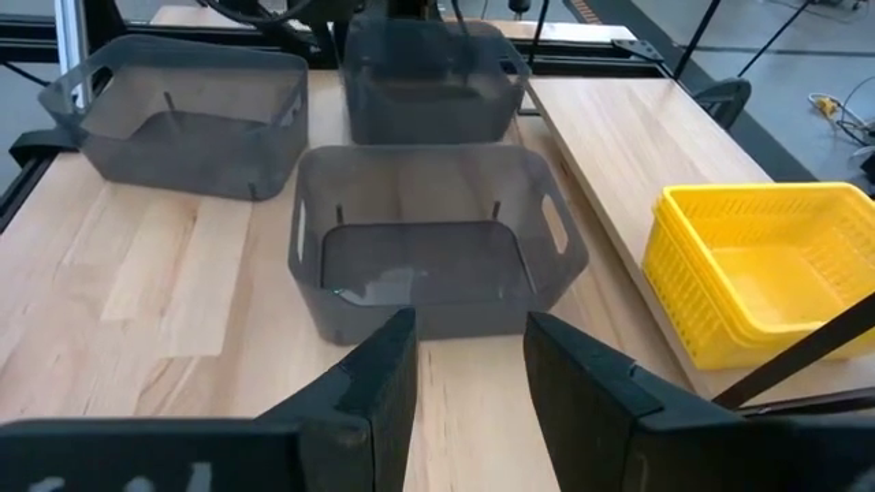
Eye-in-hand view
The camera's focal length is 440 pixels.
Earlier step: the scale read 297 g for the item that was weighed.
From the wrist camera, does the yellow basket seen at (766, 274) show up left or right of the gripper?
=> Right.
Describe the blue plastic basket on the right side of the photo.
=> The basketwork on the right is yellow, not blue, with perforated sides and an open top.
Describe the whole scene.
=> Three translucent grey bins sit on a light wooden work surface, with yellow perforated basketwork to the right. Two dark gripper fingers reach in from the bottom edge. A grey floor and some cables are visible in the background.
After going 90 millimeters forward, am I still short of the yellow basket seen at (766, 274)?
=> Yes.
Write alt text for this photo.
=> A dark two-fingered gripper faces grey bins and yellow basketwork on a wooden work surface.
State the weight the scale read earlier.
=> 297 g
